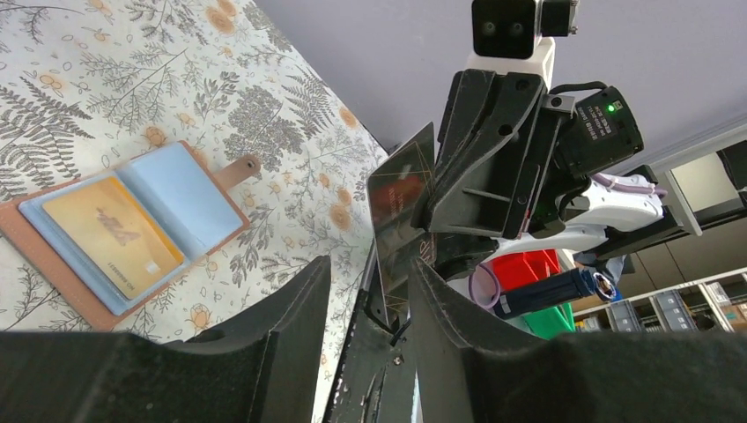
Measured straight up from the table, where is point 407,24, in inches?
6.0 inches
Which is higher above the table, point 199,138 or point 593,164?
point 593,164
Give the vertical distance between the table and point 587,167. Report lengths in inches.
11.5 inches
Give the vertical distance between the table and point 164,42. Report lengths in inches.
0.0 inches
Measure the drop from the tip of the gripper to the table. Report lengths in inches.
8.6 inches
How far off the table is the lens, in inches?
12.0 inches
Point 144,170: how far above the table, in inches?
0.6 inches
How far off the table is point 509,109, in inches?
10.8 inches
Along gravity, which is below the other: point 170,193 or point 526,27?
point 170,193
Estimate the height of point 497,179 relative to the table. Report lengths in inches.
9.8 inches
